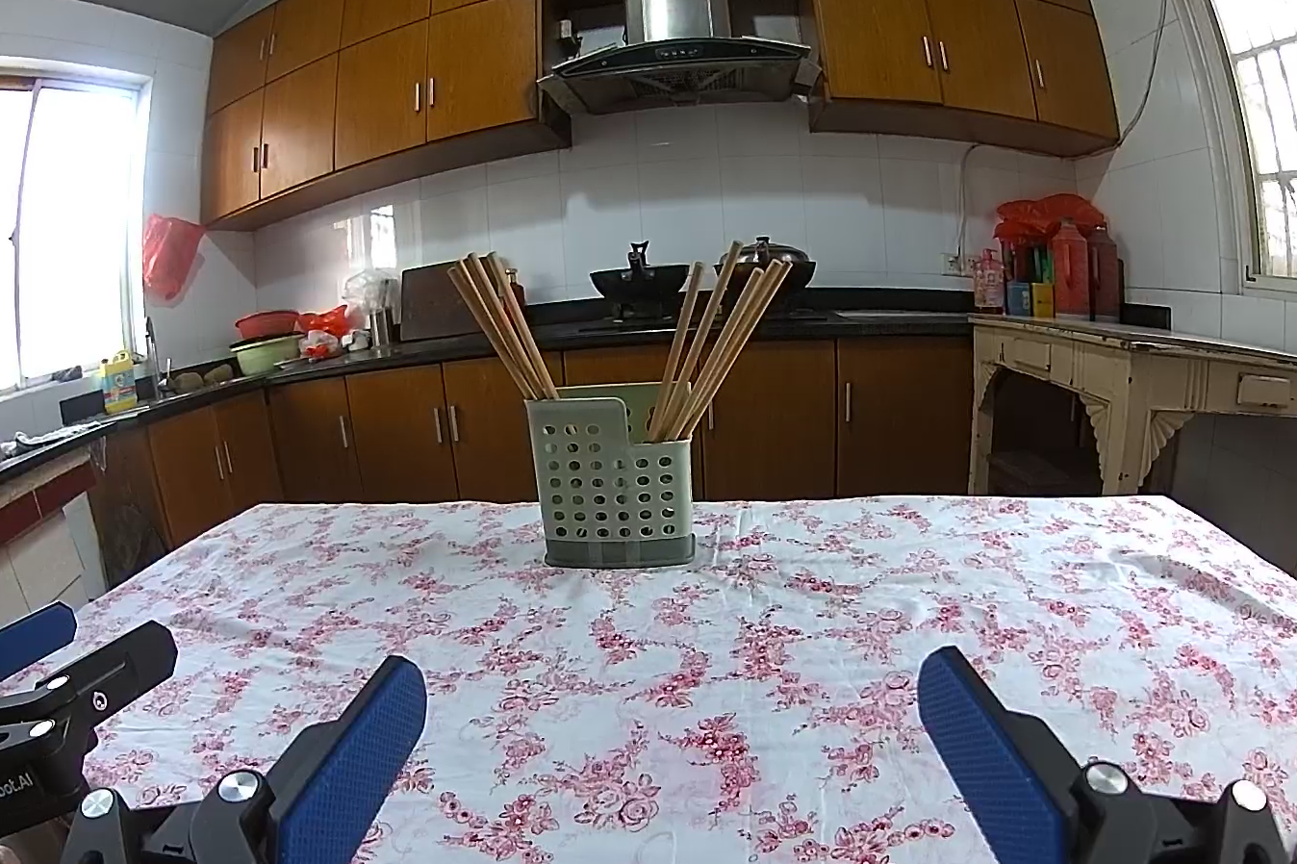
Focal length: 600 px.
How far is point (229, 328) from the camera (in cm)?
206.2
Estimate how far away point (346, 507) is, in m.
0.664
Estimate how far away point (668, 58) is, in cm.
143.3
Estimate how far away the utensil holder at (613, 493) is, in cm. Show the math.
Real size ≈ 12.5 cm
Opposite edges: (537, 481), (690, 472)
Size in pixels = √((690 − 537)² + (481 − 472)²) = 153 px
Distance = focal length × real size / size in pixels = 600 × 12.5 / 153 = 49.0 cm
